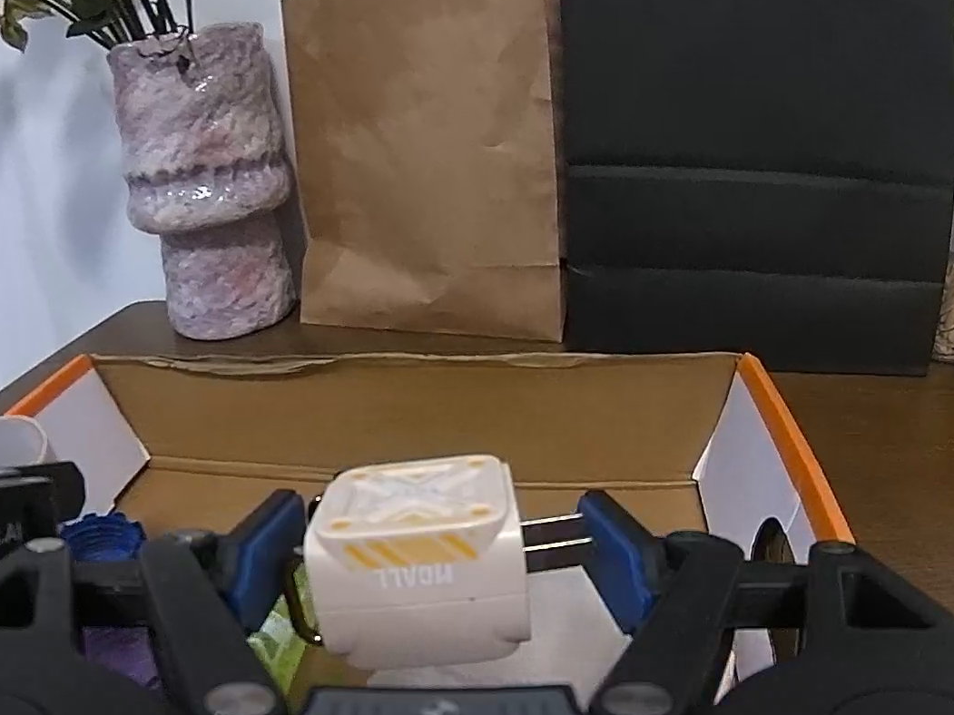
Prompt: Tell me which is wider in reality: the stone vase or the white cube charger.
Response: stone vase

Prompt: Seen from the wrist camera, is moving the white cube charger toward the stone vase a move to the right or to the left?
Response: left

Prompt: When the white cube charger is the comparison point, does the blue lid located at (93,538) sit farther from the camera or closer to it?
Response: farther

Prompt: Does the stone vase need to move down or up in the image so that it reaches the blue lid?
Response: down

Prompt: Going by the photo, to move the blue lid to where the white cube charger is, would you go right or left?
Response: right

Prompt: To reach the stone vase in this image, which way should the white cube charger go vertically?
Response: up

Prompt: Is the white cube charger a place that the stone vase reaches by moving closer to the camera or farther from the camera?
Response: closer

